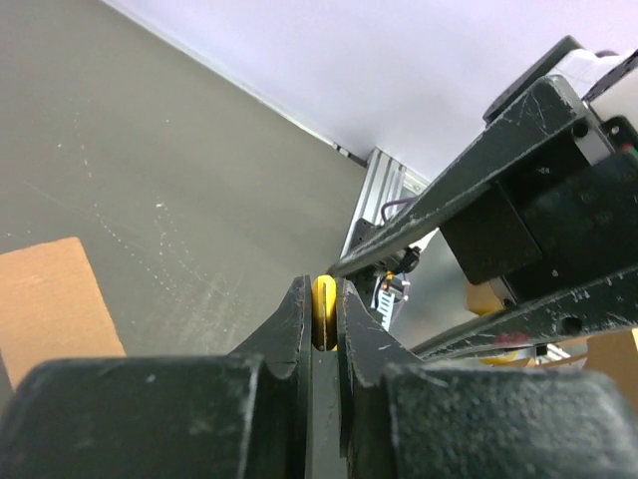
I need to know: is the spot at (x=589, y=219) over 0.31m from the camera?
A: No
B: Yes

A

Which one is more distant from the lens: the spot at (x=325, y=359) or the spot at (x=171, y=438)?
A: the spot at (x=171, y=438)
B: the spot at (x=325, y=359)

B

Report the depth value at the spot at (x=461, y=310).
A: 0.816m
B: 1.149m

A

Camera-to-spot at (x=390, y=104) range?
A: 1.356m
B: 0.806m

B

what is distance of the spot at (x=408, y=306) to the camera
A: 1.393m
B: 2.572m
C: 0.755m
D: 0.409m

C

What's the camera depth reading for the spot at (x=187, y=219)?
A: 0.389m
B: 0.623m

B

